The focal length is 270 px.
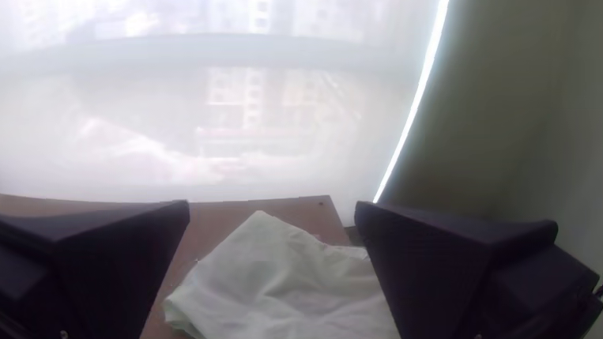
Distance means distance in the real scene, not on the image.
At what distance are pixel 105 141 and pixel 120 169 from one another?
0.284 feet

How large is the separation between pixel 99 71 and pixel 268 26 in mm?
352

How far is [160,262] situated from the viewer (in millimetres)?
79

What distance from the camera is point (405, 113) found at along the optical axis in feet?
2.135

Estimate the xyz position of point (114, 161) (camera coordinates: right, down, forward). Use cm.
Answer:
(-44.4, -0.7, 53.8)

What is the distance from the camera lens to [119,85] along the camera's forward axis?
1.424ft

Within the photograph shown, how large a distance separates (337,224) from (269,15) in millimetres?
375

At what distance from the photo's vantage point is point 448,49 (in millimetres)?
528

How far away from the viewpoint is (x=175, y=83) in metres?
0.467

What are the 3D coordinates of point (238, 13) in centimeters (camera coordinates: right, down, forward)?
(-10.8, -27.4, 41.2)

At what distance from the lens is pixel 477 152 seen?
1.746 ft

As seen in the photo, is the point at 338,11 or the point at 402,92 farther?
the point at 402,92

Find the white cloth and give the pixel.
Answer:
(288, 292)

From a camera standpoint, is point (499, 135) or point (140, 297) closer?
point (140, 297)

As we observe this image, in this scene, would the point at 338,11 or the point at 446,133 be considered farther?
the point at 446,133

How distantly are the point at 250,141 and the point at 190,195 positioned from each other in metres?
0.225

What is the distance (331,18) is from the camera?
45.5cm

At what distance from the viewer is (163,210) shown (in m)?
0.081
